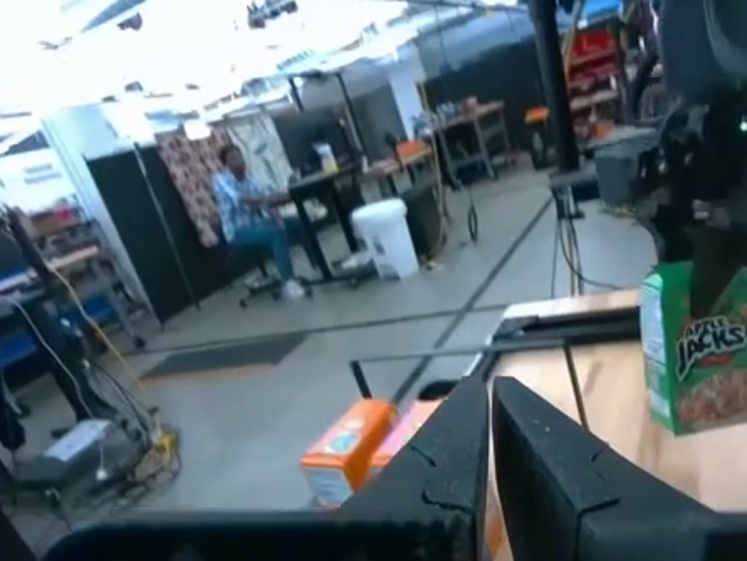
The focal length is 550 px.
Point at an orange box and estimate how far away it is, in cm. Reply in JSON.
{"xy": [336, 461], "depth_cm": 37.3}
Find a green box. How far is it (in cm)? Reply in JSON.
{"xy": [700, 365], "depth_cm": 42.5}
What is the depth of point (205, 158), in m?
5.39
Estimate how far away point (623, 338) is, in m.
0.75
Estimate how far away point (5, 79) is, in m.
4.43
